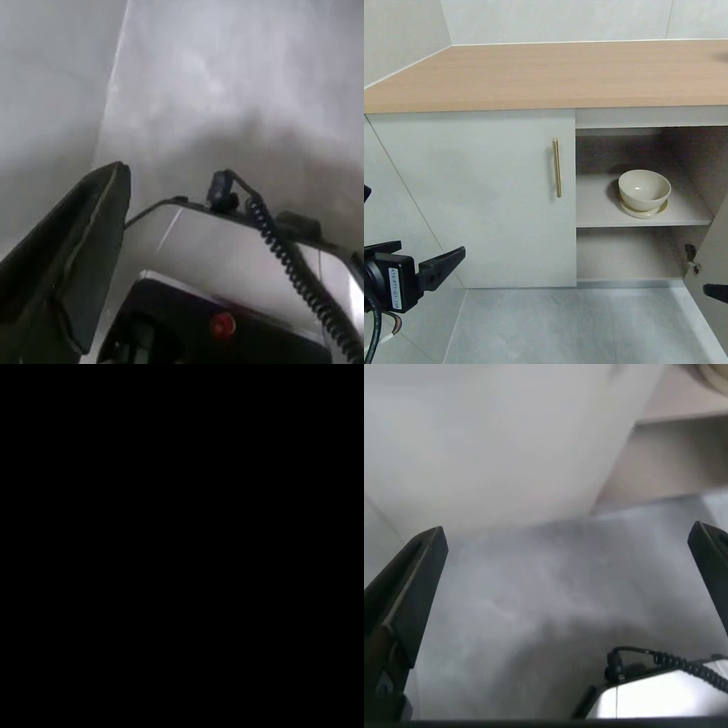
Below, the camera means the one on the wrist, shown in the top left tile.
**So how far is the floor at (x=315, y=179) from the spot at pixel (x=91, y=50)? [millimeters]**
460 millimeters

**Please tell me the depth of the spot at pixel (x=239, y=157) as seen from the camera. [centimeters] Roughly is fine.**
84 centimeters

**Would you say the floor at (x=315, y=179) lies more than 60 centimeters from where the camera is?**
yes

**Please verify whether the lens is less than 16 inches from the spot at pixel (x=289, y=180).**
no

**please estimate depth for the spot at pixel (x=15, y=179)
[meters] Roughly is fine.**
0.89 meters

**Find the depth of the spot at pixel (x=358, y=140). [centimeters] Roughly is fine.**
73 centimeters

